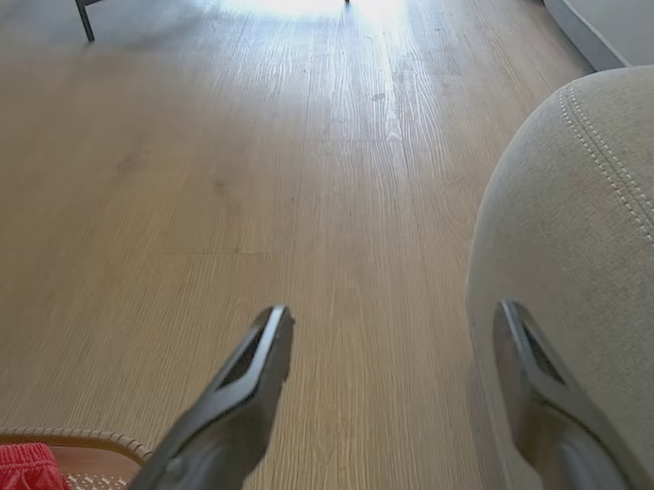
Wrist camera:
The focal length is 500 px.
The straight-line distance between the surface at (460, 236) and the pale wood-plank floor at (281, 75) is 60.1 cm.
Of the surface at (151, 285) and the surface at (411, 105), the one sitting further away is the surface at (411, 105).
Measured point to point, the surface at (411, 105) and the surface at (556, 47) are 48.8 cm apart.
Of the two, the surface at (556, 47) and the surface at (460, 236), the one nearest the camera is the surface at (460, 236).
From the lens, the pale wood-plank floor at (281, 75) is about 109.6 cm away.
